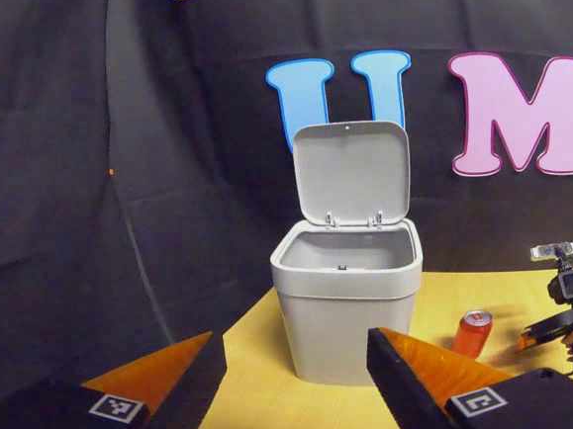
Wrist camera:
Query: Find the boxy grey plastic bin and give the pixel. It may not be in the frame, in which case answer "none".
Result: [348, 309]
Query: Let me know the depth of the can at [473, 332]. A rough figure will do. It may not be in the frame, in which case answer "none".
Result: 0.46 m
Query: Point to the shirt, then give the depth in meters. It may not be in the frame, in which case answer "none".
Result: none
